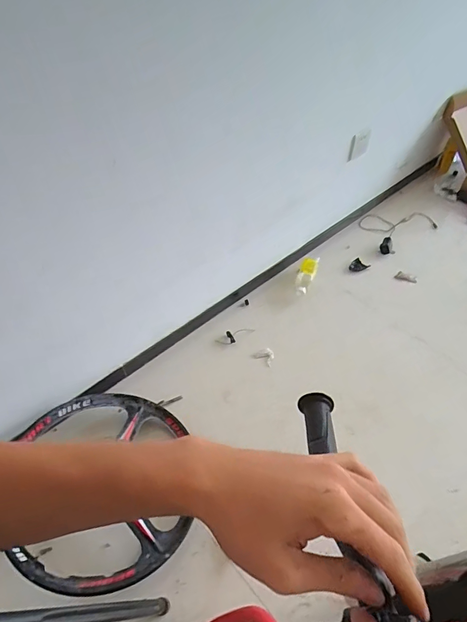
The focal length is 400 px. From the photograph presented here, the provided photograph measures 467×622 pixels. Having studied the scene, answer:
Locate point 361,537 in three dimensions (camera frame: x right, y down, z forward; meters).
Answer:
(0.071, 0.126, 0.220)

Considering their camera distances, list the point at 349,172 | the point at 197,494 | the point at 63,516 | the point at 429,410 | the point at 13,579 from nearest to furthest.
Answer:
the point at 197,494 → the point at 63,516 → the point at 13,579 → the point at 429,410 → the point at 349,172

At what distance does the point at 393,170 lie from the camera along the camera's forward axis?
1485mm

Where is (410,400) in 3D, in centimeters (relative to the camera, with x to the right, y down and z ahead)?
(45.6, 23.0, 102.1)

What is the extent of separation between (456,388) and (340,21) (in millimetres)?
932

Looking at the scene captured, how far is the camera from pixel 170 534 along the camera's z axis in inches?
30.96

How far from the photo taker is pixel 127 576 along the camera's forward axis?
731 mm

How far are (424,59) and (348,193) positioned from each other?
0.44 metres

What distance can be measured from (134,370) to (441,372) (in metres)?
0.83

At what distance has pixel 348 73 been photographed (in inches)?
41.63

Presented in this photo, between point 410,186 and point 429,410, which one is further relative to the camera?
point 410,186

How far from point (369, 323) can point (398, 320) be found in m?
0.09

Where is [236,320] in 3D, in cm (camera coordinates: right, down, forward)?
(0.8, 2.9, 120.8)

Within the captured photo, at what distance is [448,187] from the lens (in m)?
1.64

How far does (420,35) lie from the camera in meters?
1.12

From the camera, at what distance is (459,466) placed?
3.056 ft

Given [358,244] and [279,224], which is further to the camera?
[358,244]

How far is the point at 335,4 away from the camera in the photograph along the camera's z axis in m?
0.83

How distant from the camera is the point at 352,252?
1.42 metres

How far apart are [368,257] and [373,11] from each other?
709 millimetres

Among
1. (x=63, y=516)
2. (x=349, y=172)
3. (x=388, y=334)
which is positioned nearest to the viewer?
(x=63, y=516)

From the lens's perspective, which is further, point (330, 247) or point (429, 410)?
point (330, 247)

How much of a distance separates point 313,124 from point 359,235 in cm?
51.9
